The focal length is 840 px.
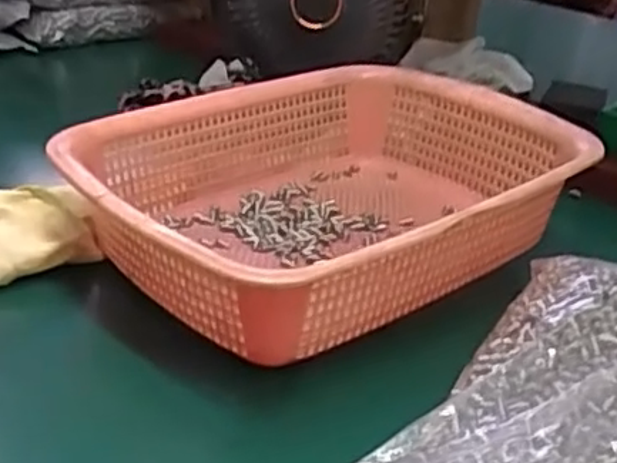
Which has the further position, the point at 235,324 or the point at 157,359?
the point at 157,359

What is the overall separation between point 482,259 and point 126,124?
0.758 ft

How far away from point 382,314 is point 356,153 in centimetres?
23.6

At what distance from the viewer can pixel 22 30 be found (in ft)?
2.922

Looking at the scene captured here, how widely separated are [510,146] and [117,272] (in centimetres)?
27.3

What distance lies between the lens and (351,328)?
1.410 feet

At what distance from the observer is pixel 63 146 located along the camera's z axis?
48.3 centimetres

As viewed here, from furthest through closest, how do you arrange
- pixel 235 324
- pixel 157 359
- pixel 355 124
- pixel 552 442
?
1. pixel 355 124
2. pixel 157 359
3. pixel 235 324
4. pixel 552 442

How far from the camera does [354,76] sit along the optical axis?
0.641 m

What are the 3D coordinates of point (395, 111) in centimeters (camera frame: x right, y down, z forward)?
(6.5, -9.0, 64.3)

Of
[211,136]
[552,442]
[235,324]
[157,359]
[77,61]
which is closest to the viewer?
[552,442]

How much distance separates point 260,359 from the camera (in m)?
0.416

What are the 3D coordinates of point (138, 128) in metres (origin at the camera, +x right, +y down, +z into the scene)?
(-0.105, -0.063, 0.527)

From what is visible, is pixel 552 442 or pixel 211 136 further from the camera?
pixel 211 136

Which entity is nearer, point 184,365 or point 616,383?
point 616,383

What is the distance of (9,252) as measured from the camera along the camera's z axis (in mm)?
469

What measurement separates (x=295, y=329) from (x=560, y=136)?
0.243m

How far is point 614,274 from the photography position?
0.424 m

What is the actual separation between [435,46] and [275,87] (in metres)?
0.357

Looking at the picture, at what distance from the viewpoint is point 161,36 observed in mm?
998

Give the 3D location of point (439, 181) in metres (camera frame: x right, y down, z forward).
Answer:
(0.096, -0.036, 0.621)

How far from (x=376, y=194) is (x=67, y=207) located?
224 mm

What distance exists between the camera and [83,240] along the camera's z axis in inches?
19.33
